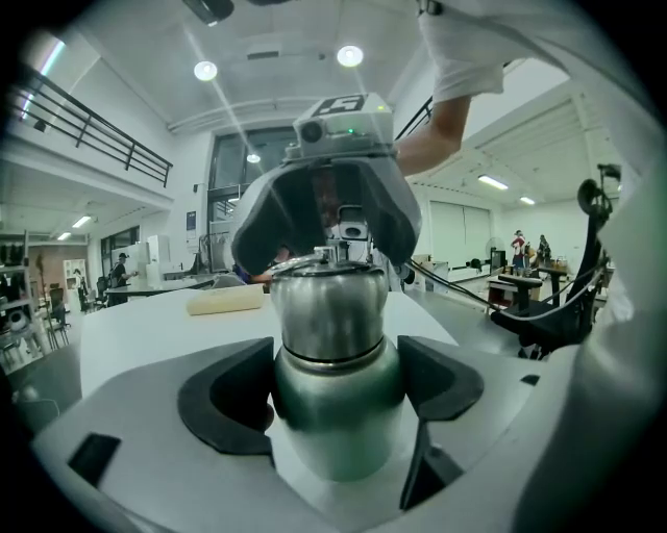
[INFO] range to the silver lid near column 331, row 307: 57 millimeters
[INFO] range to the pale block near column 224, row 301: 381 millimeters
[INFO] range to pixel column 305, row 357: 64 millimeters
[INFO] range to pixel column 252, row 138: 3159 millimeters
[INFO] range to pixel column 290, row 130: 3296 millimeters
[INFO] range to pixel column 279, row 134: 3266 millimeters
